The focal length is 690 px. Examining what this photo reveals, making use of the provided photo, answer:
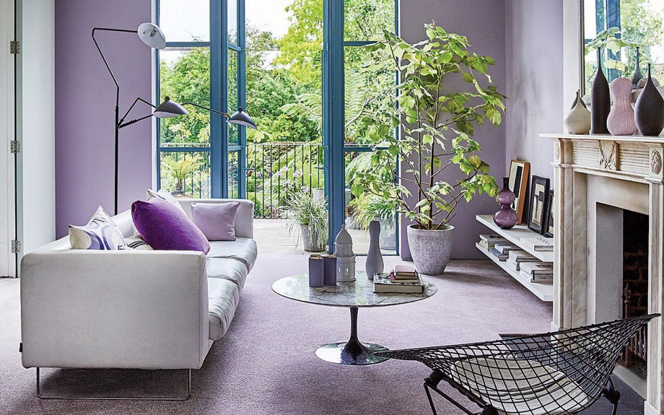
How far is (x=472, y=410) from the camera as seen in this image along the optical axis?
9.50 feet

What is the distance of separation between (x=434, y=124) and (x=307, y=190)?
2.83 meters

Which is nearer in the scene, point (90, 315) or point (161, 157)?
point (90, 315)

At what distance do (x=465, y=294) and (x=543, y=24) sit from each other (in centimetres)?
209

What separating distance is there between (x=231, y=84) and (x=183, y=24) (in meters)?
0.68

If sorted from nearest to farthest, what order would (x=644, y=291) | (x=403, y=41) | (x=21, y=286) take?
(x=21, y=286) < (x=644, y=291) < (x=403, y=41)

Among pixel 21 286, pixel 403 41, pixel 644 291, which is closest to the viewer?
pixel 21 286

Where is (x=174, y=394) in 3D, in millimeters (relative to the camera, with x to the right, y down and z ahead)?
(-691, 822, 3029)

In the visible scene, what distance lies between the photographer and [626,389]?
3.15 metres

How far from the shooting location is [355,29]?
6.30m

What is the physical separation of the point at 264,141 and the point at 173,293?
6829 millimetres

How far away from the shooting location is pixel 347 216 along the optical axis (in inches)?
255

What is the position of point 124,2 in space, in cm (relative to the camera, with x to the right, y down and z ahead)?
(-183, -181, 609)

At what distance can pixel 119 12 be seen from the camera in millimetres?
6086

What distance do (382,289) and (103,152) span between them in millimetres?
3662

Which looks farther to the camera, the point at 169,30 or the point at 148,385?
the point at 169,30

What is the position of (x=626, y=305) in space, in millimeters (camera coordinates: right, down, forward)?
(1481, 494, 3467)

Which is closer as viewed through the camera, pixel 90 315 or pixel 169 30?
pixel 90 315

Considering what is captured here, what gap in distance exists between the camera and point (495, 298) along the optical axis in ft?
15.9

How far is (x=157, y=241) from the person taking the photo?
12.2 ft

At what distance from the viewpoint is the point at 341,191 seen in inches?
252

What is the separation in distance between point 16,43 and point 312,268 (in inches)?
132

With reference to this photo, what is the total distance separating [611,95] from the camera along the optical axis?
11.4 ft
